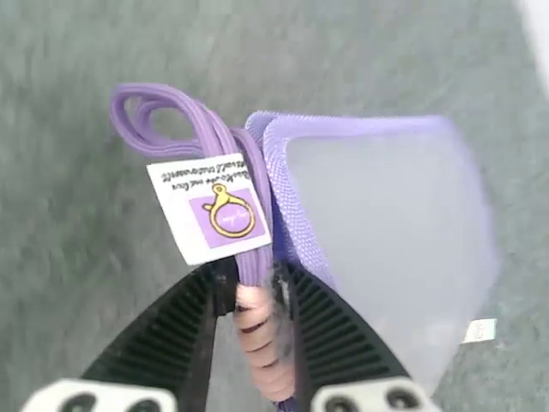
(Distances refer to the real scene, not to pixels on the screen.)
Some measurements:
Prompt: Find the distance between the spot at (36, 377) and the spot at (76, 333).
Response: Best guess: 1.2 inches.

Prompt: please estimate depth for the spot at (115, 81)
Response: Approximately 9.2 inches.

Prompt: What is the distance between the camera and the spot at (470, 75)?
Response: Maybe 12.4 inches.

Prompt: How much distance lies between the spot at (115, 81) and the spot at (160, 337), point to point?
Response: Straight line: 7.5 inches.

